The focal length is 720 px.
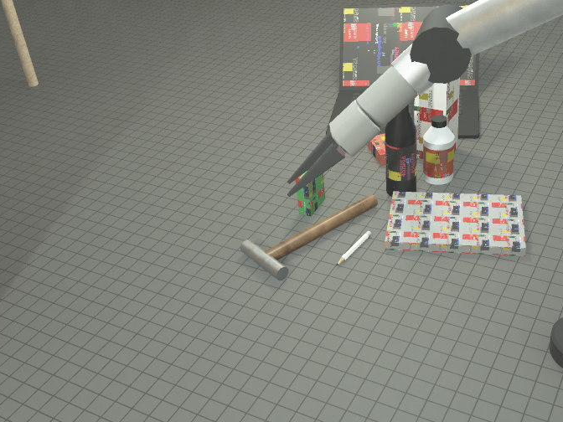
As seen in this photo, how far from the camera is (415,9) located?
1.77 m

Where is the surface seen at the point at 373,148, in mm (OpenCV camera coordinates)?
(198, -135, 1559)

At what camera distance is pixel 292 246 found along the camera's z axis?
130.0 cm

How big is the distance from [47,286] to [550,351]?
0.85 meters

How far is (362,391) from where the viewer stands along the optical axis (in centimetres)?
103.0

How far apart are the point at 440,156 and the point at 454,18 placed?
51.2 centimetres

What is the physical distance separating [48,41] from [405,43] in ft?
4.05

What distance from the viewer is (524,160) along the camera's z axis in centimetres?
149.1

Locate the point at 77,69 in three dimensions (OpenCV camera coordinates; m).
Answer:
(-0.602, -0.417, 2.155)

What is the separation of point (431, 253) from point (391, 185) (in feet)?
0.65

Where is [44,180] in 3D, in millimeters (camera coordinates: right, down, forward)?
(-527, -68, 1628)

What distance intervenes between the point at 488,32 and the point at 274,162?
761 mm

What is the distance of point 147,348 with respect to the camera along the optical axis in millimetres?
1149

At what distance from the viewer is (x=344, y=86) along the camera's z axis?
1.83m

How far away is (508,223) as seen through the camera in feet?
4.24

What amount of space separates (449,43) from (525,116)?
0.79 metres

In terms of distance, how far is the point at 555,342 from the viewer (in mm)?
1023

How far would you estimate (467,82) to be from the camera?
5.774ft
